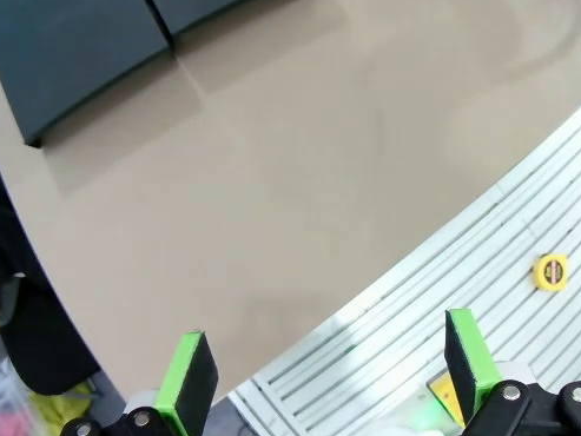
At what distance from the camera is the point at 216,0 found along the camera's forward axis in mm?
462

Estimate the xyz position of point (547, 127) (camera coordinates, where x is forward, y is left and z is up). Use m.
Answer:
(0.507, -0.353, 0.124)

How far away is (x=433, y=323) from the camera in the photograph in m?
0.606

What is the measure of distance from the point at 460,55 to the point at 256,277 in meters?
0.397

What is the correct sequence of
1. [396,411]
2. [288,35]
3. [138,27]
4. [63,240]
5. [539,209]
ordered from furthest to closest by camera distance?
[539,209]
[396,411]
[288,35]
[63,240]
[138,27]

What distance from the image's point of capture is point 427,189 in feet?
1.626

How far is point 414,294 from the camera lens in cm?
61.4

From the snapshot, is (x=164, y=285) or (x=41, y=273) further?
(x=41, y=273)

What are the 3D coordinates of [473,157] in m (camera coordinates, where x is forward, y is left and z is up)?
(0.501, -0.229, 0.076)

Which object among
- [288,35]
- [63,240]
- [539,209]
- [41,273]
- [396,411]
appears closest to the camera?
[63,240]

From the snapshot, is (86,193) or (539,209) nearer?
(86,193)

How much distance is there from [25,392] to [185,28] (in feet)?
4.445

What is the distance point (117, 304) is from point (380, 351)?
0.372 metres

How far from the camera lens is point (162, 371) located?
1.523ft

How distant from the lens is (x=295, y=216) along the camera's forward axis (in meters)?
0.492

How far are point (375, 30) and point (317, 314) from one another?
375 millimetres

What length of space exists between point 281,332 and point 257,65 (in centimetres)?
32.9

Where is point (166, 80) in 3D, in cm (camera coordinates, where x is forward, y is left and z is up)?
(52.1, 16.2, 17.6)

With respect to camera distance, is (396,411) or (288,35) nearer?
(288,35)

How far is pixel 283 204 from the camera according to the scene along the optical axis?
1.622ft

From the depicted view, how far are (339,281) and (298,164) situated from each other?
144 millimetres

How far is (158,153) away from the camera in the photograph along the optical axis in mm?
505

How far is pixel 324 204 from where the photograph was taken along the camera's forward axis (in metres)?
0.494
